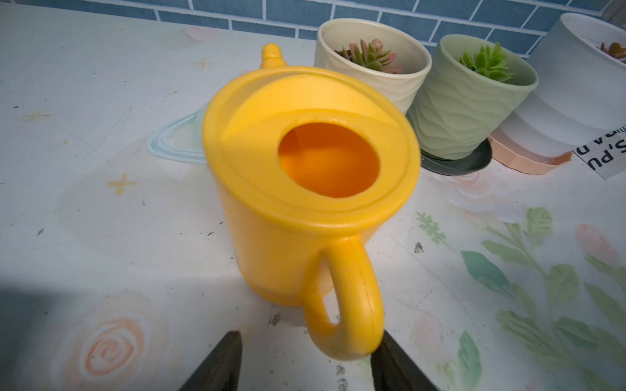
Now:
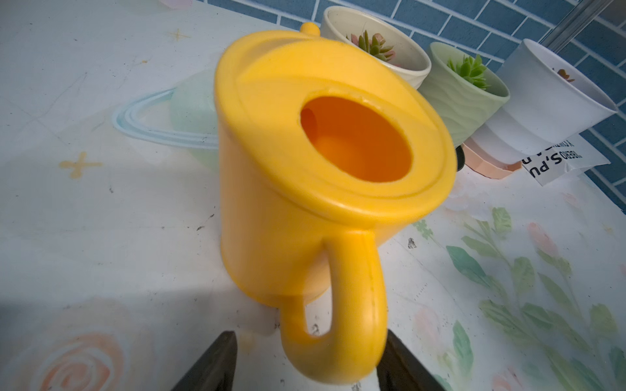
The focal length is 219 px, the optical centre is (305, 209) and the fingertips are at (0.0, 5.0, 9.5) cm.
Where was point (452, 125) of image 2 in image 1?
[468, 122]
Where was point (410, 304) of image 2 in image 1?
[411, 310]
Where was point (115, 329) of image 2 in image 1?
[139, 316]
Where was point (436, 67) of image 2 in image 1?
[445, 64]
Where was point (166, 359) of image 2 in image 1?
[176, 343]
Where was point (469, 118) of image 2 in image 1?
[487, 112]
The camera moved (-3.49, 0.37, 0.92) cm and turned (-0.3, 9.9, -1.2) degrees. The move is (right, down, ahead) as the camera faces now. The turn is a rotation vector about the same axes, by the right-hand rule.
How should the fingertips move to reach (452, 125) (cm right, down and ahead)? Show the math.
Same point in image 1: (468, 122)
Lens distortion: small
Corrected for the turn = (468, 122) rotated by (0.3, -9.9, 1.2) degrees = (417, 132)
Shift in x = 417 - 452 = -35 px
Pixels from centre = 417 - 305 = 112 px
Depth = (focal length * move right - pixels from centre * move ahead) / shift = (219 * (-3.49) - 112 * 0.92) / (-35) = (-764.31 - 103.04) / (-35) = -867.35 / (-35) = 24.8 cm
Right of the camera ≈ 16.7 cm
Down from the camera ≈ -8.9 cm
Offset = (right, down, depth) - fingertips = (16.7, -8.9, 24.8) - (0.0, 5.0, 9.5) = (16.7, -13.9, 15.3) cm
Between the fingers? no
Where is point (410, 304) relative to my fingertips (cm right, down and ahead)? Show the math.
Same point in image 1: (411, 310)
Lens distortion: small
Corrected for the turn = (411, 310) rotated by (0.3, -9.9, 1.2) degrees = (365, 304)
Shift in x = 365 - 410 = -45 px
Pixels from centre = 365 - 305 = 60 px
Depth = (focal length * move right - pixels from centre * move ahead) / shift = (219 * (-3.49) - 60 * 0.92) / (-45) = (-764.31 - 55.2) / (-45) = -819.51 / (-45) = 18.2 cm
Right of the camera ≈ 8.8 cm
Down from the camera ≈ 7.4 cm
Offset = (right, down, depth) - fingertips = (8.8, 7.4, 18.2) - (0.0, 5.0, 9.5) = (8.8, 2.4, 8.7) cm
Between the fingers? no
